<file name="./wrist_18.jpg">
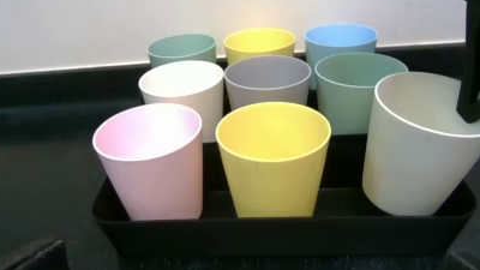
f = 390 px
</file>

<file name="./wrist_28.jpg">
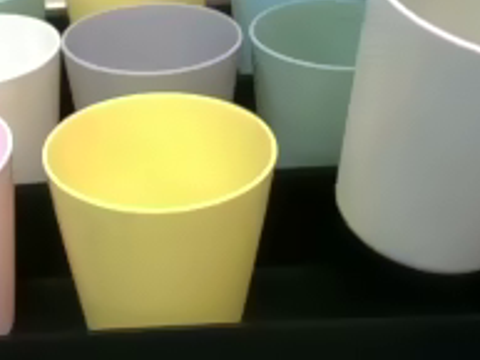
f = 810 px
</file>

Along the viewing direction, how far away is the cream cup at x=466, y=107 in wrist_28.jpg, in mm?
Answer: ~226 millimetres
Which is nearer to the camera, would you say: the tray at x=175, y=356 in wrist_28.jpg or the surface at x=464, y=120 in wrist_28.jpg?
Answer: the surface at x=464, y=120 in wrist_28.jpg
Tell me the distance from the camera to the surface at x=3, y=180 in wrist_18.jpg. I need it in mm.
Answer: ~397 millimetres
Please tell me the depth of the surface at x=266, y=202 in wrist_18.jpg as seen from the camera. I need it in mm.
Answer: ~270 millimetres
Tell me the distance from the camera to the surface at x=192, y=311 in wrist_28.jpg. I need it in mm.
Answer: ~275 millimetres
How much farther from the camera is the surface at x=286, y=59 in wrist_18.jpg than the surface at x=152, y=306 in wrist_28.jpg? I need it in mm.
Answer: 110 millimetres
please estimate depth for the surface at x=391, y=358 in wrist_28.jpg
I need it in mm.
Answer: ~281 millimetres
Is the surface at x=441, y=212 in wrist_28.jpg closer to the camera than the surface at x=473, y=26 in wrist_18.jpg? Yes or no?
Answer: no
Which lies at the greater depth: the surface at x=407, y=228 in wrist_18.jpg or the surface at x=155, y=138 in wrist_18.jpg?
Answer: the surface at x=155, y=138 in wrist_18.jpg
